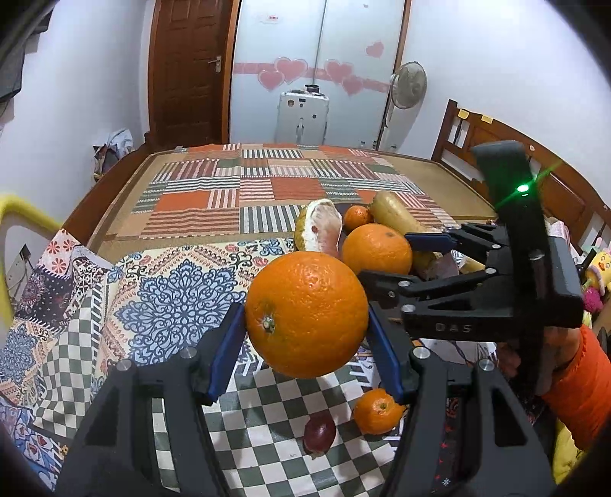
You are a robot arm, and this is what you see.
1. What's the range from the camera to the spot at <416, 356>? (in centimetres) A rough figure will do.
7cm
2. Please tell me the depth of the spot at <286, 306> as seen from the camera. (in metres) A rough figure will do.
0.09m
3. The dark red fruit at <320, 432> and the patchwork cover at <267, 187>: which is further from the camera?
The patchwork cover
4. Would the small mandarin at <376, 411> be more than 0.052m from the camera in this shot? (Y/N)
Y
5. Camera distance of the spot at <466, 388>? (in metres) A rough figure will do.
0.06m
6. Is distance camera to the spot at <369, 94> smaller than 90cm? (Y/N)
N
